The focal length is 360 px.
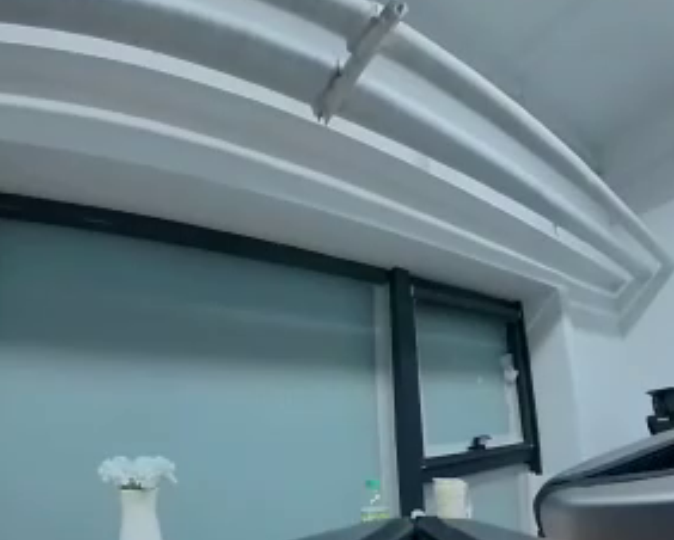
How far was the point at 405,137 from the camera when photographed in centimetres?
118.8

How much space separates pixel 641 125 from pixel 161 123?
11.181 ft

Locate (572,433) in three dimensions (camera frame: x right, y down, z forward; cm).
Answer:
(122.5, 84.2, 148.7)

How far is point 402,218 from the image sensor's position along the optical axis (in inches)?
54.92

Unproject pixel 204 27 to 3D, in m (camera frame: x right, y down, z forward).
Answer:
(-0.353, -0.625, 0.861)

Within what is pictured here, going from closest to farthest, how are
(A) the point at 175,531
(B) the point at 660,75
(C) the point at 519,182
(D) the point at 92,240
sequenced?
(A) the point at 175,531
(D) the point at 92,240
(C) the point at 519,182
(B) the point at 660,75

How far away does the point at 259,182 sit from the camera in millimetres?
1172

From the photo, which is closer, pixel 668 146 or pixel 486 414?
pixel 486 414

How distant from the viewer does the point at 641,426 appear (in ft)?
5.80

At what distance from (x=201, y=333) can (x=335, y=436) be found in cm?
63.2

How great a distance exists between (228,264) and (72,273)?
0.55 meters

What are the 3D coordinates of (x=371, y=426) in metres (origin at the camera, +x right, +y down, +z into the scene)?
(0.131, 0.647, 1.383)

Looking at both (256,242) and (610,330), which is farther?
(610,330)

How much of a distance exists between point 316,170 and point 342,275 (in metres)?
0.48

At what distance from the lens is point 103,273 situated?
1175 mm

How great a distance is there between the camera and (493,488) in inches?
58.07

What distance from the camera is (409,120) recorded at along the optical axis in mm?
1125

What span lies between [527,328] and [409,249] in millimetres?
1050

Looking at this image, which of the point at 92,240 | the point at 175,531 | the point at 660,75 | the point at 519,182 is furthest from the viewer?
the point at 660,75

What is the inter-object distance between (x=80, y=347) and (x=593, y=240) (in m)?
2.40

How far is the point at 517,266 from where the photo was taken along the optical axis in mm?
1682

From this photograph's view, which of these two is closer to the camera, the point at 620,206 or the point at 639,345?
the point at 620,206

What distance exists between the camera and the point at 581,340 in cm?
177.2
